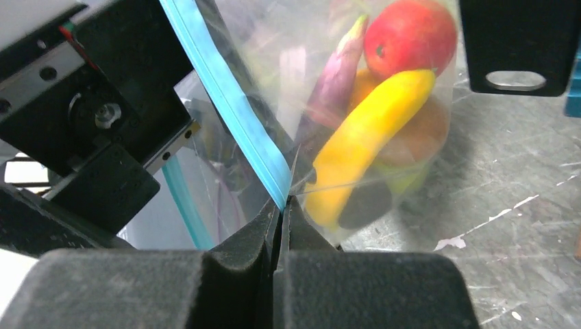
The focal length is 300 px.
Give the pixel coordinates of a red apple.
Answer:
(411, 34)

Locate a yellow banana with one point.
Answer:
(363,144)

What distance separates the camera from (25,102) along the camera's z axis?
12.1cm

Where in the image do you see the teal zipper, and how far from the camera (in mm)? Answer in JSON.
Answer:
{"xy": [226, 96], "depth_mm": 131}

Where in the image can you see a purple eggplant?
[336,82]

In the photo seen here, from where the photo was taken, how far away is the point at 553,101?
0.974ft

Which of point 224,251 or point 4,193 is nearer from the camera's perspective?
point 224,251

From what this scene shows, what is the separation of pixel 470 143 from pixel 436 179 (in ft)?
0.176

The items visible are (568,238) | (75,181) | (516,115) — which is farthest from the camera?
(516,115)

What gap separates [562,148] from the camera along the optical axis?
0.286 m

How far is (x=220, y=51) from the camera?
5.54 inches

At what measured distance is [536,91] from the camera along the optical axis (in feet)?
0.237

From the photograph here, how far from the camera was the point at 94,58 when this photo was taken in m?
0.126

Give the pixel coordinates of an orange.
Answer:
(418, 136)

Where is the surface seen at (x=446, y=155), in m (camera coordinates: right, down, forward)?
(0.176, -0.009, 0.346)

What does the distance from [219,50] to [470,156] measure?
304mm

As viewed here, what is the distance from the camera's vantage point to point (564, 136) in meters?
0.286

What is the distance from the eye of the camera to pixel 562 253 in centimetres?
27.2

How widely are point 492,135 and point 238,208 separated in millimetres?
388

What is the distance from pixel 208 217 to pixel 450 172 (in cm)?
41.9

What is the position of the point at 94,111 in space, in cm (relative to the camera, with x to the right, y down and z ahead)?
(-9.9, -2.5, 14.5)

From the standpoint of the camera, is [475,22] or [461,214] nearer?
[475,22]
